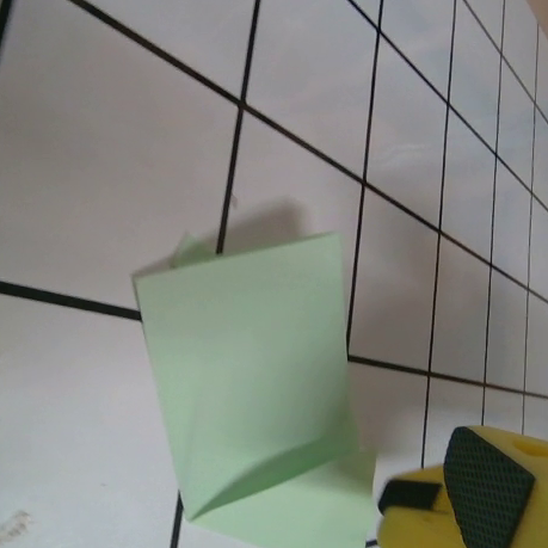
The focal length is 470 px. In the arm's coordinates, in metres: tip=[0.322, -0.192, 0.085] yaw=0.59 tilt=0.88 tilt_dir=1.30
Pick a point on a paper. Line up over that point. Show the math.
Paper: at (244, 328)
Where the gripper would land: (55, 394)
Gap right in the image ≈ 0.084 m
Gap up in the image ≈ 0.019 m
Image right, in the arm's axes = (cos(yaw), sin(yaw)) = (cos(0.59), sin(0.59)) = (0.831, 0.556)
Image up, in the arm's axes = (-sin(yaw), cos(yaw)) = (-0.556, 0.831)
Move = gap right × image right + gap up × image up = 0.084 × (0.831, 0.556) + 0.019 × (-0.556, 0.831) = (0.059, 0.062) m
New position = tip + move = (0.322, -0.192) + (0.059, 0.062) = (0.381, -0.130) m
Distance to move = √(0.059² + 0.062²) = 0.086 m
Lined up already (within 0.02 m)? 0.086 ≥ 0.02, so no
